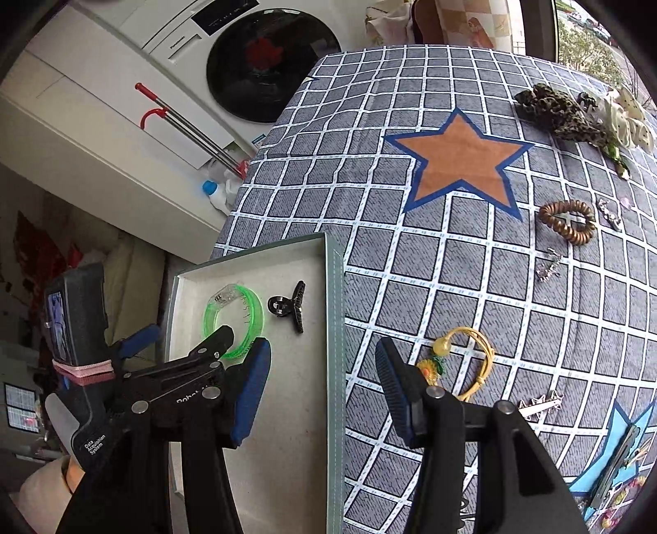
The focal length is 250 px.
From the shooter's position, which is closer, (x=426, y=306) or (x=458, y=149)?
(x=426, y=306)

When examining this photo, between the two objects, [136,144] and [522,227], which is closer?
[522,227]

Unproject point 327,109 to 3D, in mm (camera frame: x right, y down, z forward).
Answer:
(9, -252, 310)

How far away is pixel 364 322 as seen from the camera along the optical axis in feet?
0.648

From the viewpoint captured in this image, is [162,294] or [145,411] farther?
[162,294]

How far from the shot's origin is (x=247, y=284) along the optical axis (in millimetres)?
259

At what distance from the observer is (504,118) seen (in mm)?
183

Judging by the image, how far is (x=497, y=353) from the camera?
0.473 ft

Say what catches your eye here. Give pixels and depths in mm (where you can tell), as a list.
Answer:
- checked cloth (411, 255): 195 mm
- leopard scrunchie (554, 111)
- green bangle (234, 318)
- brown spiral hair tie (569, 222)

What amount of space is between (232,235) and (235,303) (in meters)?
0.089

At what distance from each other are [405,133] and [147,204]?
902 millimetres

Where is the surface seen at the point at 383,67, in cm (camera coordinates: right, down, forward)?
(10.1, -34.8, 29.5)

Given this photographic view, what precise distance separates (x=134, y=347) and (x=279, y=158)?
0.937 ft

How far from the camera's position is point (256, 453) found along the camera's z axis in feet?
0.645

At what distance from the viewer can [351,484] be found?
0.157 m

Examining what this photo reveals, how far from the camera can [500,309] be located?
0.151 metres

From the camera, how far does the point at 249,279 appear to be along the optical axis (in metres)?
0.260

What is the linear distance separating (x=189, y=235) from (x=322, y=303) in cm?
97.8
